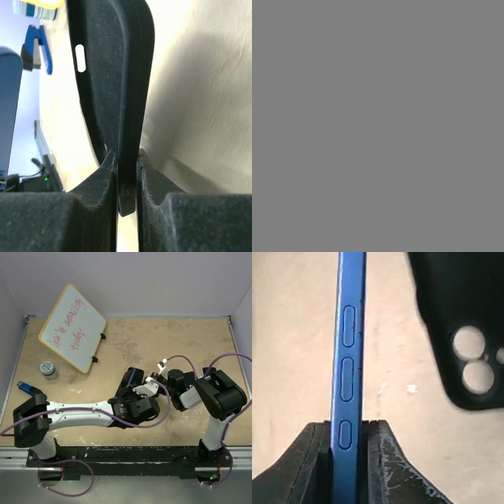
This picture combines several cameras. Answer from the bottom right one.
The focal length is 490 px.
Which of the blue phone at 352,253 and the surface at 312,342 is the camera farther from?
That's the surface at 312,342.

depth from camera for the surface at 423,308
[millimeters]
The surface at 423,308 sits about 252 mm away.

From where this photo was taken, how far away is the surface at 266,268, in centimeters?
Depth: 38.0 cm.

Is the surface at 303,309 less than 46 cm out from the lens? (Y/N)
Y

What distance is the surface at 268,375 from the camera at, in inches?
I'd estimate 14.5 in.

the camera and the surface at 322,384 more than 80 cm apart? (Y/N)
N

